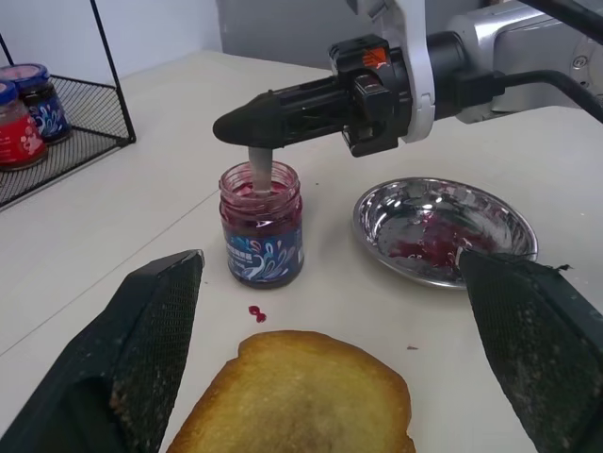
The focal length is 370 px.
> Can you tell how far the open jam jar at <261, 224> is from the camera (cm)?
23.4 cm
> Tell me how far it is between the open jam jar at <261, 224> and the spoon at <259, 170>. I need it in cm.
3.5 cm
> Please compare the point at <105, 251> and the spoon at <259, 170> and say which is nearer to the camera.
the spoon at <259, 170>
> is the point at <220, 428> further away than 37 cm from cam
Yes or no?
no
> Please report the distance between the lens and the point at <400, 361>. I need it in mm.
225 mm
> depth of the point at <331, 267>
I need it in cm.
28.8 cm
